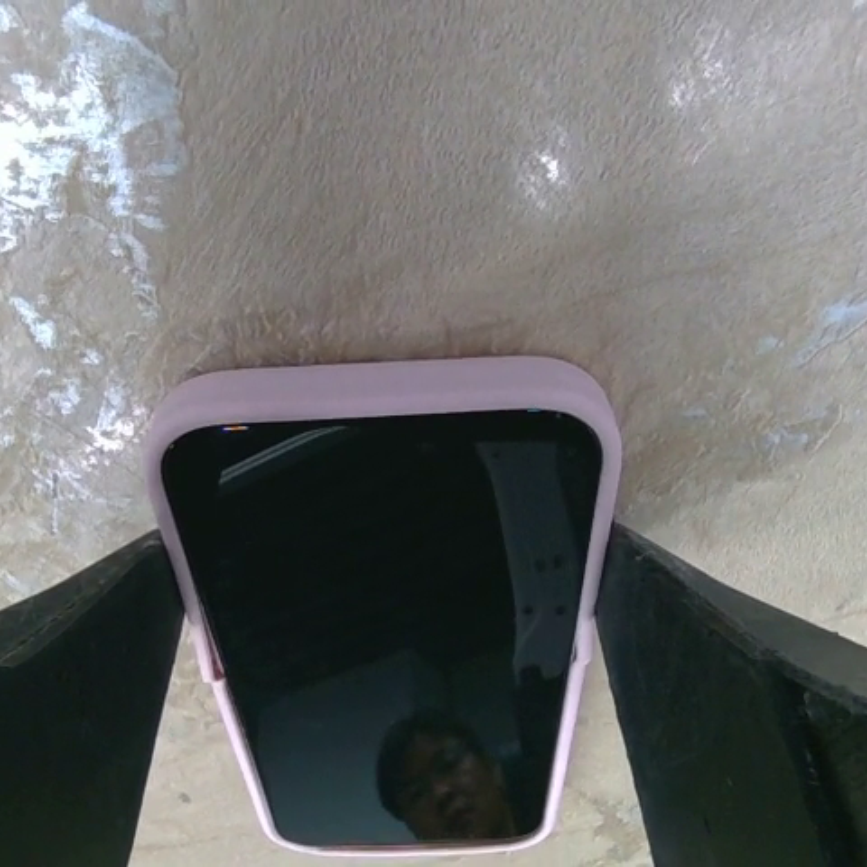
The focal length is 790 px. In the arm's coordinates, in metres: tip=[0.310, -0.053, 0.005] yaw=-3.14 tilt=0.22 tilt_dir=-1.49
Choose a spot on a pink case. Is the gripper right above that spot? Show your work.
Pink case: pixel (329, 392)
Going straight down, the gripper lands at: (380, 583)
Error right in the image: about -0.007 m
Error up in the image: about 0.044 m
Image right, in the arm's axes = (cos(yaw), sin(yaw)) = (cos(-3.14), sin(-3.14)) = (-1.000, -0.002)
Image up, in the arm's axes = (-sin(yaw), cos(yaw)) = (0.002, -1.000)
Move = error right * image right + error up * image up = -0.007 * (-1.000, -0.002) + 0.044 * (0.002, -1.000) = (0.007, -0.044) m
Goal = tip + move = (0.310, -0.053) + (0.007, -0.044) = (0.317, -0.097) m
Distance to move = sqrt(0.007^2 + (-0.044)^2) = 0.045 m
Lined up (within 0.02 m)? 0.045 >= 0.02, so no
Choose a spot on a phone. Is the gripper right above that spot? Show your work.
Phone: pixel (383, 495)
Going straight down, the gripper lands at: (380, 583)
Error right in the image: about 0.001 m
Error up in the image: about 0.026 m
Image right, in the arm's axes = (cos(yaw), sin(yaw)) = (cos(-3.14), sin(-3.14)) = (-1.000, -0.002)
Image up, in the arm's axes = (-sin(yaw), cos(yaw)) = (0.002, -1.000)
Move = error right * image right + error up * image up = 0.001 * (-1.000, -0.002) + 0.026 * (0.002, -1.000) = (-0.001, -0.026) m
Goal = tip + move = (0.310, -0.053) + (-0.001, -0.026) = (0.309, -0.079) m
Distance to move = sqrt((-0.001)^2 + (-0.026)^2) = 0.026 m
Lined up (within 0.02 m)? 0.026 >= 0.02, so no
